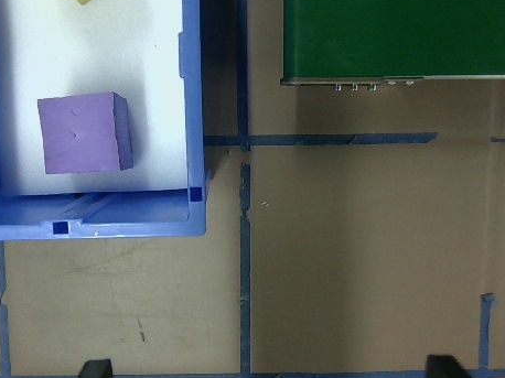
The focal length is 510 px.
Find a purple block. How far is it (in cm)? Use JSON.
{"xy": [86, 126], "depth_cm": 38.8}
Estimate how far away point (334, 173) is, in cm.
48.4
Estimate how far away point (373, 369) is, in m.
0.51
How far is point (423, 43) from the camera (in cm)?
40.3
